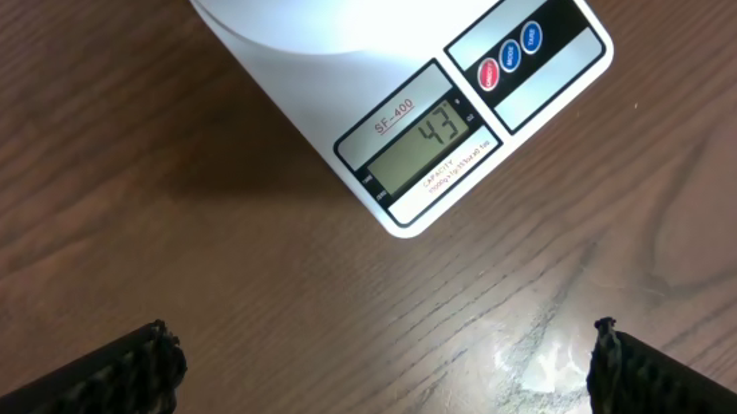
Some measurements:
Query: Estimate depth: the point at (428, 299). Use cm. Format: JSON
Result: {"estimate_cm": 23.5}
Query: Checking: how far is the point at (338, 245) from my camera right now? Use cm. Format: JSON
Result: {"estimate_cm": 23.5}
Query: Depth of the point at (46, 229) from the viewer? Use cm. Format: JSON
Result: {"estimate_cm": 23.8}
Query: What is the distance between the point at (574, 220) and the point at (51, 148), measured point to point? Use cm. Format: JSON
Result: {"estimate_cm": 28.4}
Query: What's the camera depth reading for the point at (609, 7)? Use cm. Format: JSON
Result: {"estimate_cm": 23.0}
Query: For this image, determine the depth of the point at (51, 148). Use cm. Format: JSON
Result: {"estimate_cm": 23.8}
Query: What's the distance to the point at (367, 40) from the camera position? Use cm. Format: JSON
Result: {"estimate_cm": 20.6}
